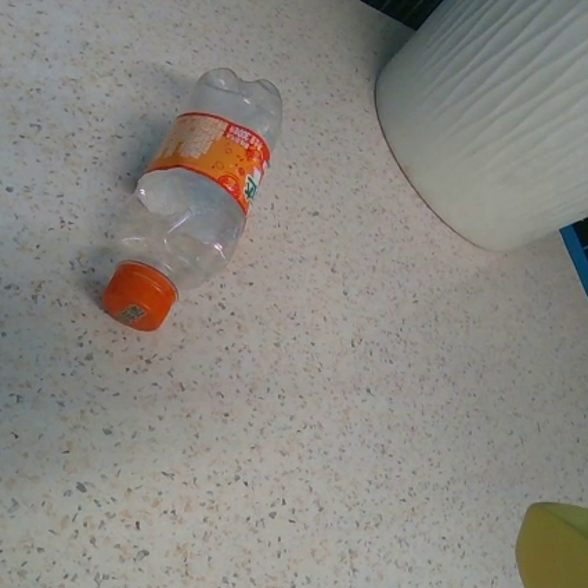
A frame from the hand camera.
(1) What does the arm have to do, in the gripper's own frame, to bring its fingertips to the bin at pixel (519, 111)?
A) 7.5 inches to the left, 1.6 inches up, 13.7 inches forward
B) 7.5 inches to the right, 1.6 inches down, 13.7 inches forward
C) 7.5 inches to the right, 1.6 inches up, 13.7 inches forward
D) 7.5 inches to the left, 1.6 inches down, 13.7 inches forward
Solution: C
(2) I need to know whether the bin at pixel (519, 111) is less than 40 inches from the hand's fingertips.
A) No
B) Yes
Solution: B
